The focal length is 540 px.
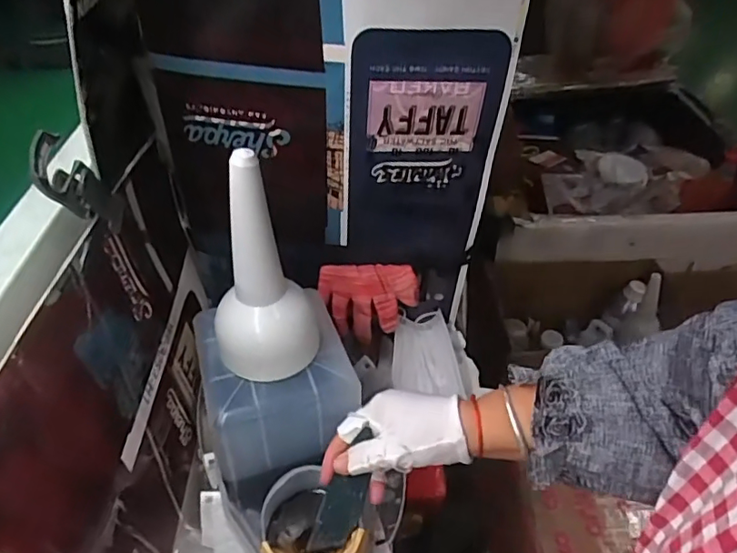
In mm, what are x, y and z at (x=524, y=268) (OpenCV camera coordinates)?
(411, -20, 1417)

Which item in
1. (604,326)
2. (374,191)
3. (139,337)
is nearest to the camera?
(139,337)

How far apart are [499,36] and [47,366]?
436 millimetres

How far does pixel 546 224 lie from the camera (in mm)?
1308

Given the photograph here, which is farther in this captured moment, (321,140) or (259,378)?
(321,140)

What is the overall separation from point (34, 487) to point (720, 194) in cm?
178.0

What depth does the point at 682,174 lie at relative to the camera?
58.57 inches

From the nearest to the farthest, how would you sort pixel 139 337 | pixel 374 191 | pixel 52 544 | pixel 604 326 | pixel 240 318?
pixel 52 544 < pixel 240 318 < pixel 139 337 < pixel 374 191 < pixel 604 326

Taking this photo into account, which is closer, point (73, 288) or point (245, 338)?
point (73, 288)

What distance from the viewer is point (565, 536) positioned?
2.568 ft

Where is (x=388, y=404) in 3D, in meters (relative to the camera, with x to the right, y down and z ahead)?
(0.016, 0.103, 0.436)

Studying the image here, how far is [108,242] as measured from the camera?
0.472 m

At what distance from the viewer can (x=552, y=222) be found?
1318mm

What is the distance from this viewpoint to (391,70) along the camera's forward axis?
18.43 inches

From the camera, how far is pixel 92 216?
17.98 inches

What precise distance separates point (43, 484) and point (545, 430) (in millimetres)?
351

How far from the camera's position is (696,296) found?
1496 mm

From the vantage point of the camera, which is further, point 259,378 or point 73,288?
point 259,378

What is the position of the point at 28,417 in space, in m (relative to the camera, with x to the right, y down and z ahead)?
(-0.224, 0.093, 0.355)

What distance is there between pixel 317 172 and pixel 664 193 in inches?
51.81

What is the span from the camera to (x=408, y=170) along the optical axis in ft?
1.803

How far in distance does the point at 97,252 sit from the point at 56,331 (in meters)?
0.087

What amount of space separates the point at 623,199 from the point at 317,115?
128.8 cm
